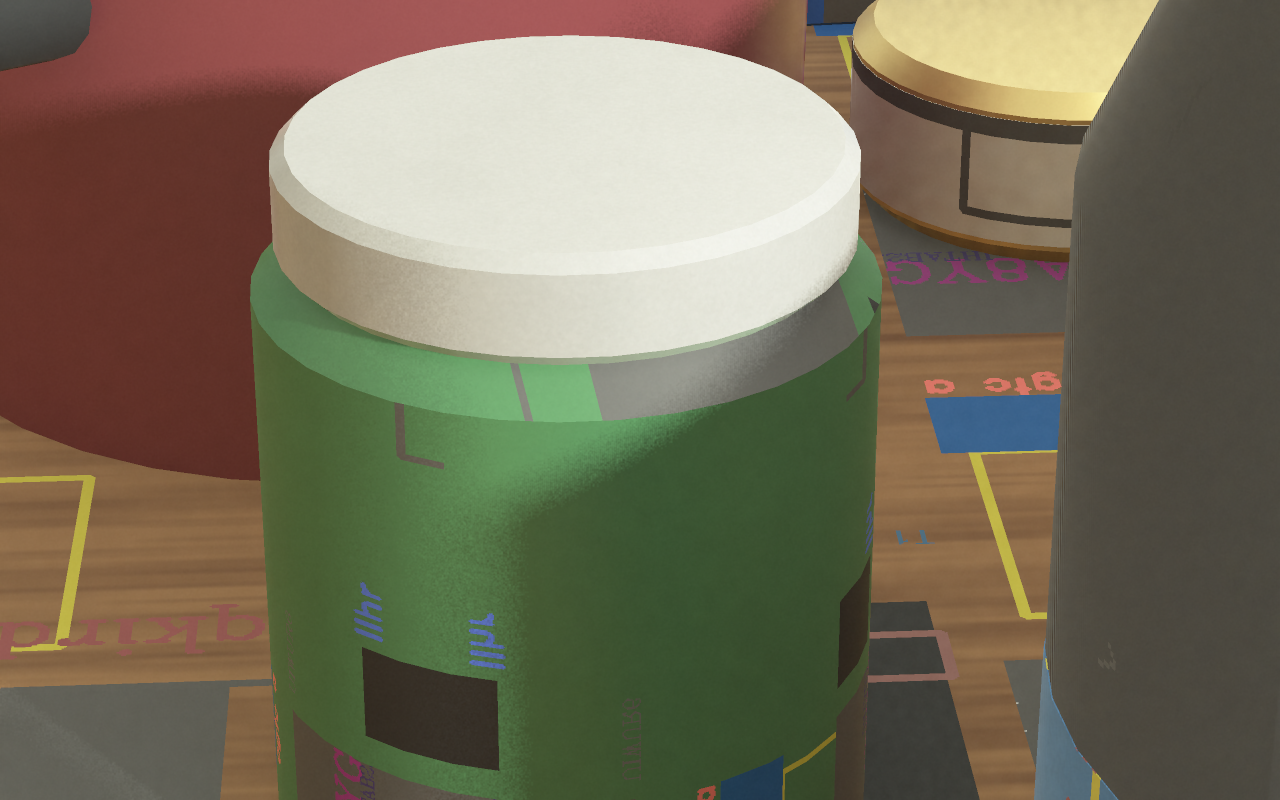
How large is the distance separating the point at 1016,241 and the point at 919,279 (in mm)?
20

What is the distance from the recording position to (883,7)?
679 millimetres

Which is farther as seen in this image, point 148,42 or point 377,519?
point 148,42

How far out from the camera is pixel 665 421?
41.5 centimetres

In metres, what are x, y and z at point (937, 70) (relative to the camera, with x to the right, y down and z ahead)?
(0.057, -0.063, 0.650)

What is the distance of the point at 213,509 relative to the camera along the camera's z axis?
22.36 inches

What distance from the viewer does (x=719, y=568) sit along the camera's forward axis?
16.83 inches

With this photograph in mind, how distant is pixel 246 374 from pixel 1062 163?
168mm

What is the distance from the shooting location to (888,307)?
25.09 inches

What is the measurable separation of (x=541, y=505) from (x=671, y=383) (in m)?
0.022

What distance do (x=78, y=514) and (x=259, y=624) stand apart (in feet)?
0.160

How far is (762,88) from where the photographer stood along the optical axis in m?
0.455

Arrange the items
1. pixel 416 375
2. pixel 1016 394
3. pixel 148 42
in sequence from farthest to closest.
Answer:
1. pixel 1016 394
2. pixel 148 42
3. pixel 416 375

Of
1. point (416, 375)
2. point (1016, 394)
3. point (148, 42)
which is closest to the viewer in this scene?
point (416, 375)

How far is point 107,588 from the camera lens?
54.5 cm

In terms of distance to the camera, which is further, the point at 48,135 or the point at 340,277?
the point at 48,135

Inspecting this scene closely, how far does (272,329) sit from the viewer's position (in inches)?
17.09

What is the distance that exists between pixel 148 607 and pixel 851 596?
5.41 inches

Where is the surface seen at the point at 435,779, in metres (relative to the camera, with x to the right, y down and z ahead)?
(-0.026, 0.049, 0.440)

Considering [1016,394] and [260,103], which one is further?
[1016,394]

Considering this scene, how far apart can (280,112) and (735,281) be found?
14.9 centimetres

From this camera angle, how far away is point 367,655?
0.438 m

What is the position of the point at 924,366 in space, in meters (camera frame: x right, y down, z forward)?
(0.051, -0.006, 0.615)
